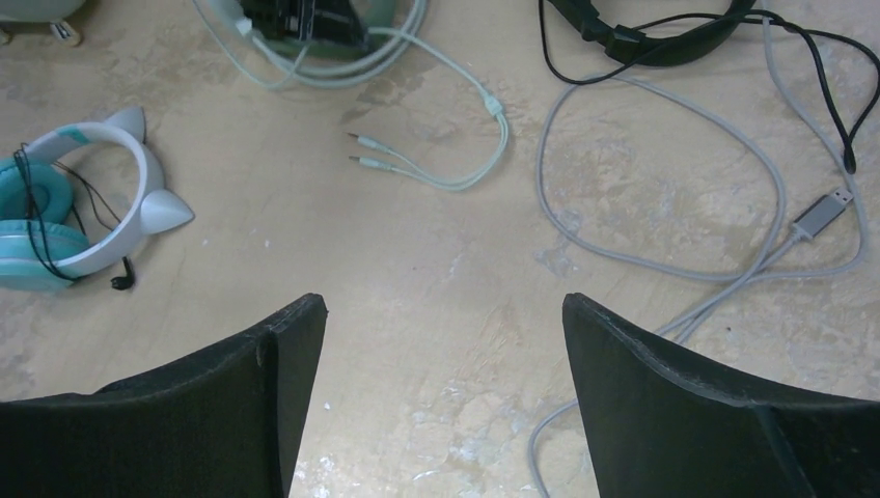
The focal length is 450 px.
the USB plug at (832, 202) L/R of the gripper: right
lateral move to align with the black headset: right by 14.6 cm
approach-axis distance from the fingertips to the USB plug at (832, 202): 15.6 cm
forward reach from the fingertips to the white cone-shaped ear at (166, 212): 23.6 cm
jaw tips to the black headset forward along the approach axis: 27.6 cm
